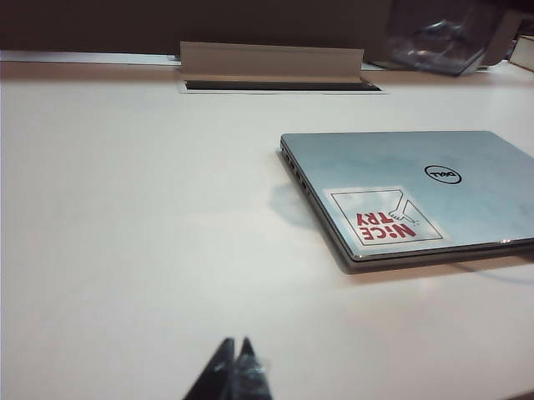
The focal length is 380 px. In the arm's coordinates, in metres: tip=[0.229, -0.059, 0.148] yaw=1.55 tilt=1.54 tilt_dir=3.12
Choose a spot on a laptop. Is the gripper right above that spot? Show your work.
Laptop: pixel (401, 199)
Going straight down, the gripper lands: below the picture
Offset right in the picture ≈ 0.141 m
Offset up in the picture ≈ 0.265 m
Picture right, in the arm's axes = (cos(yaw), sin(yaw)) = (cos(1.55), sin(1.55)) = (0.021, 1.000)
Picture up, in the arm's axes = (-sin(yaw), cos(yaw)) = (-1.000, 0.021)
Move = offset right × picture right + offset up × picture up = 0.141 × (0.021, 1.000) + 0.265 × (-1.000, 0.021) = (-0.262, 0.147) m
Goal = tip + move = (0.229, -0.059) + (-0.262, 0.147) = (-0.033, 0.088) m
Distance to move = √((-0.262)² + 0.147²) = 0.300 m
Lined up (within 0.02 m)? 0.300 ≥ 0.02, so no
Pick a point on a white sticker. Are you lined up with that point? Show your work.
White sticker: pixel (382, 216)
Going straight down, the gripper lands: below the picture
Offset right in the picture ≈ 0.114 m
Offset up in the picture ≈ 0.233 m
Picture right, in the arm's axes = (cos(yaw), sin(yaw)) = (cos(1.55), sin(1.55)) = (0.021, 1.000)
Picture up, in the arm's axes = (-sin(yaw), cos(yaw)) = (-1.000, 0.021)
Move = offset right × picture right + offset up × picture up = 0.114 × (0.021, 1.000) + 0.233 × (-1.000, 0.021) = (-0.231, 0.119) m
Goal = tip + move = (0.229, -0.059) + (-0.231, 0.119) = (-0.002, 0.060) m
Distance to move = √((-0.231)² + 0.119²) = 0.260 m
Lined up (within 0.02 m)? 0.260 ≥ 0.02, so no
